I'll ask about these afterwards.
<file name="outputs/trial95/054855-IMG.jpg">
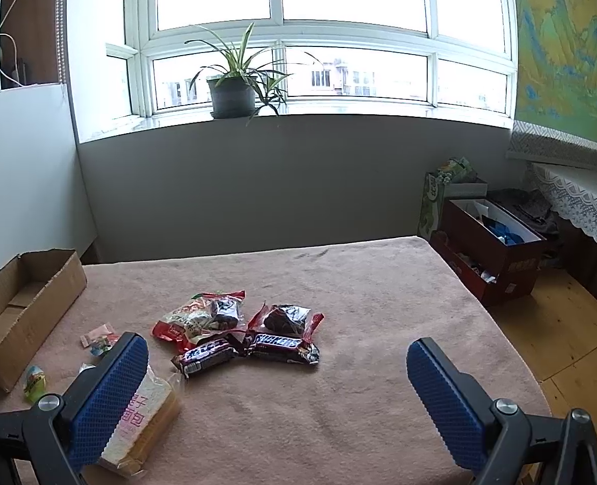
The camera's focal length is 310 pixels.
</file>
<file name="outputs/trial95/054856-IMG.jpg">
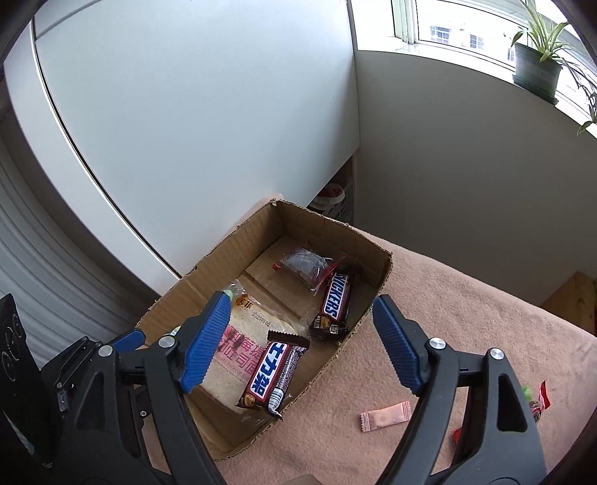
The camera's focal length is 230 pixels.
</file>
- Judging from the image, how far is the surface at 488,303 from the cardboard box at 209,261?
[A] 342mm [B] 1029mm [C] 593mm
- A
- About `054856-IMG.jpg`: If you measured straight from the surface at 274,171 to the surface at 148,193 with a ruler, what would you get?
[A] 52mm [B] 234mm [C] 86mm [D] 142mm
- B
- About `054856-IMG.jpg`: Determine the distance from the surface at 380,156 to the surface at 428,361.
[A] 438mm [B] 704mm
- B
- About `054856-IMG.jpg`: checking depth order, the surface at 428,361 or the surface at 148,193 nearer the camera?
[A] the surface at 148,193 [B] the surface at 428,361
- B
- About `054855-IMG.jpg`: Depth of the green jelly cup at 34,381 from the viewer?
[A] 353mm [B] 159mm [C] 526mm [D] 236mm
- D
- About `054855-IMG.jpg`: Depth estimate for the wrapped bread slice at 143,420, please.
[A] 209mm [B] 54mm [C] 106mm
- A
